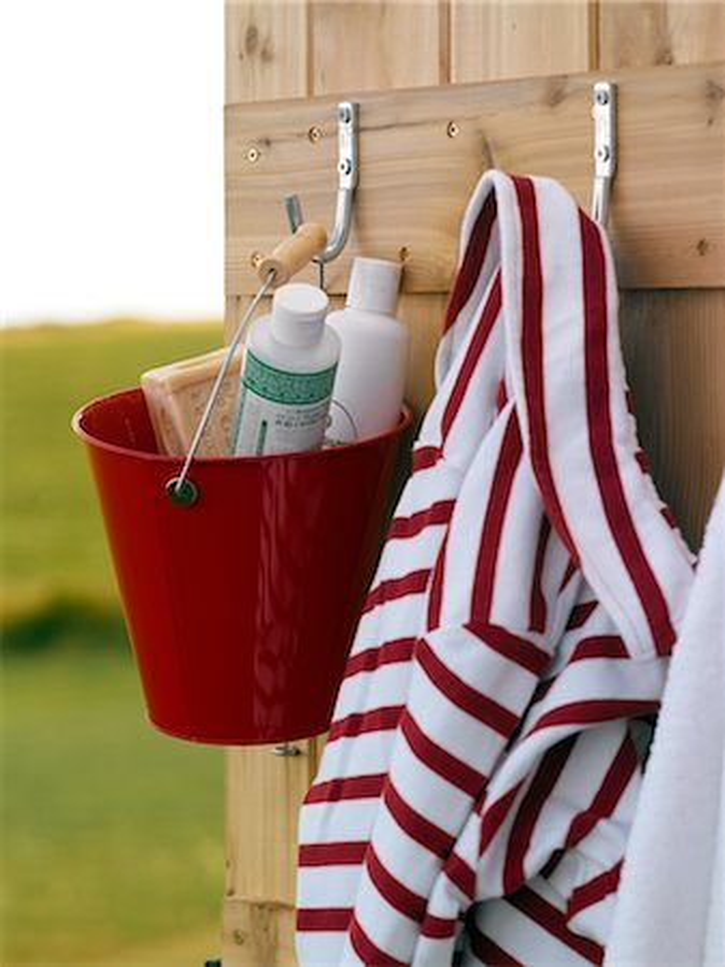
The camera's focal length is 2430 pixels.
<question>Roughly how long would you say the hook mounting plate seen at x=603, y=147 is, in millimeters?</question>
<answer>about 82 millimeters</answer>
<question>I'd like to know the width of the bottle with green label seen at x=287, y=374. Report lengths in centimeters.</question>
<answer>about 5.3 centimeters</answer>
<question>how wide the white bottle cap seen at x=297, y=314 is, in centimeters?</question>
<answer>about 3.1 centimeters</answer>
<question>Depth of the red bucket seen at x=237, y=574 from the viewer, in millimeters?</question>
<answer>about 1436 millimeters</answer>
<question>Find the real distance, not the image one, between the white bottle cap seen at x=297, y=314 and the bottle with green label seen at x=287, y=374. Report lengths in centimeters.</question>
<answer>about 3.6 centimeters</answer>
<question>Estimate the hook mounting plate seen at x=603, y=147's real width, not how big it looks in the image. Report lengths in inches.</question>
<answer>about 0.5 inches</answer>
